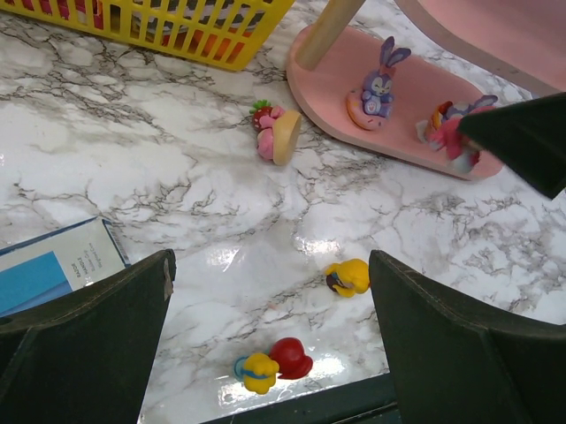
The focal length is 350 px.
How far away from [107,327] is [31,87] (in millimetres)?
330

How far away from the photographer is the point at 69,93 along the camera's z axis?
1.089ft

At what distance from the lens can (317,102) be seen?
42.1 cm

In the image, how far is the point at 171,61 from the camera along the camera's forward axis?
38.7cm

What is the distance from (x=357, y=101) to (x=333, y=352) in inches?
11.60

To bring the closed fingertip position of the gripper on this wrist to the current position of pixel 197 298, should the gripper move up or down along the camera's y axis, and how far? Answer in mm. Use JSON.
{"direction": "down", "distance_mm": 59}

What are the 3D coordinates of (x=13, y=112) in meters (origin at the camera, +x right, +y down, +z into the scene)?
(-0.244, -0.093, 0.308)

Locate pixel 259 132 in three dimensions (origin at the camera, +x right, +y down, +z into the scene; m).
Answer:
(-0.029, -0.092, 0.384)

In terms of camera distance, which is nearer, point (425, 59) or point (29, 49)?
point (29, 49)

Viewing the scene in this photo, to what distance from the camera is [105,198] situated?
32.0 centimetres

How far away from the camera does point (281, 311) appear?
0.361m

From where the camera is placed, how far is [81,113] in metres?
0.332

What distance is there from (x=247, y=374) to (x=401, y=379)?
0.210 metres

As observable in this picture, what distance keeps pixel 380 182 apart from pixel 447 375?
408 mm

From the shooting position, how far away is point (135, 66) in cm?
36.7

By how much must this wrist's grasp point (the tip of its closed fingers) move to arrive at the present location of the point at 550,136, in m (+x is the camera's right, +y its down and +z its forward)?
(0.167, -0.067, 0.058)

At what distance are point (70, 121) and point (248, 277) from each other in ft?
0.748

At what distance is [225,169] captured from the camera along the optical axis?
0.378 metres

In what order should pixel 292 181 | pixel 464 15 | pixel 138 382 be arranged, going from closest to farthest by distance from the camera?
pixel 138 382 → pixel 464 15 → pixel 292 181

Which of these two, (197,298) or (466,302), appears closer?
(466,302)

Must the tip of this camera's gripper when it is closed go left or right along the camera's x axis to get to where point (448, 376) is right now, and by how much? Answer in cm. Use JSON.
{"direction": "right", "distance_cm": 4.3}

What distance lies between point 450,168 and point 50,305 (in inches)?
20.29

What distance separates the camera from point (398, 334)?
0.112 m

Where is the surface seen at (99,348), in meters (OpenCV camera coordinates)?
(-0.049, 0.035, 0.090)

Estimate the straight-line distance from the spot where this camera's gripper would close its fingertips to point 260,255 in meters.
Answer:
0.221

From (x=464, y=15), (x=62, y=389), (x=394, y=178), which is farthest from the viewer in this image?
(x=394, y=178)

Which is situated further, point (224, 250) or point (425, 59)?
point (425, 59)
